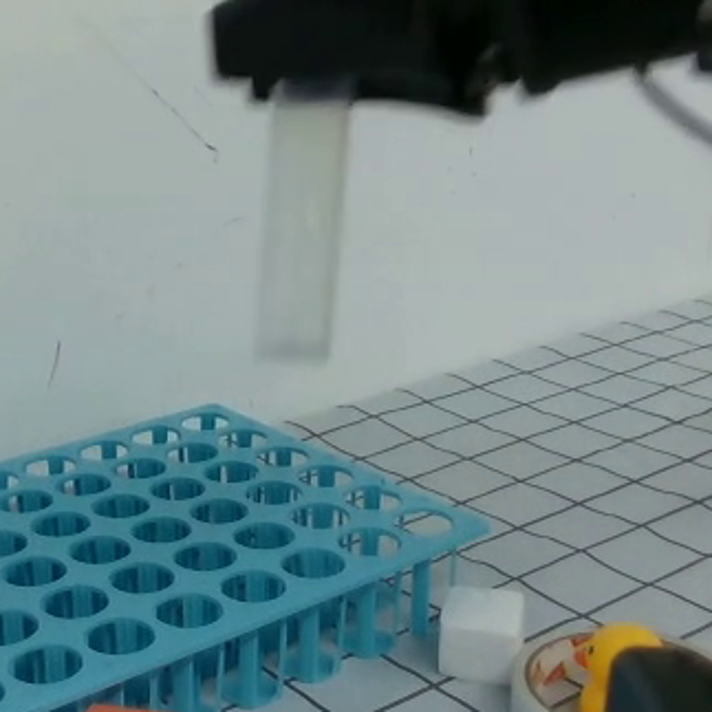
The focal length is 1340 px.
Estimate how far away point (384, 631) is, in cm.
62.4
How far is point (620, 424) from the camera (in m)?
0.925
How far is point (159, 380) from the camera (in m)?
0.814
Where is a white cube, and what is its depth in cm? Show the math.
Position in the image: (481, 620)
Edge pixels: (481, 589), (481, 682)
Size in the image = 682 - 589 = 93 px
Real size ≈ 4.1 cm
Distance = focal length * real size / size in the image = 1340 * 4.1 / 93 = 59.1 cm
